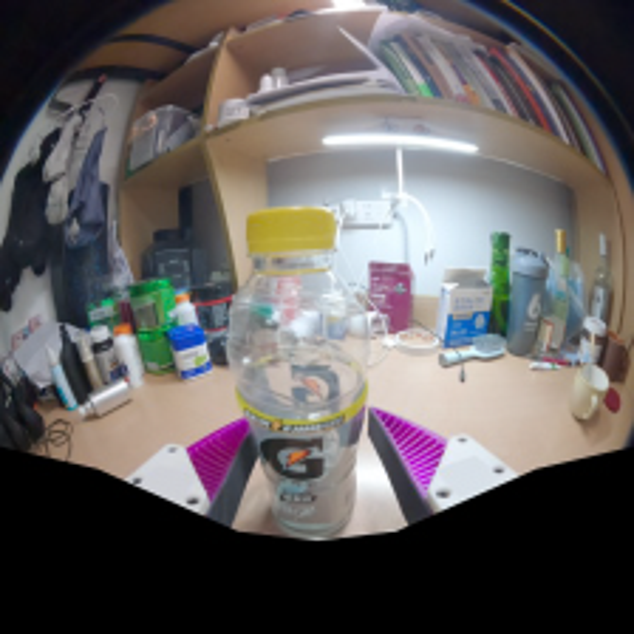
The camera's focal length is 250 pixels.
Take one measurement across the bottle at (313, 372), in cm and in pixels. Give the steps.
Physical span ≈ 5.2 cm
Edge pixels: (233, 372), (363, 372)
Span in pixels = 363 − 233 = 130 px
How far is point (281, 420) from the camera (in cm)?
9.0
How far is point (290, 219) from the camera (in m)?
0.08
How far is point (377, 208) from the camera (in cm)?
64.8
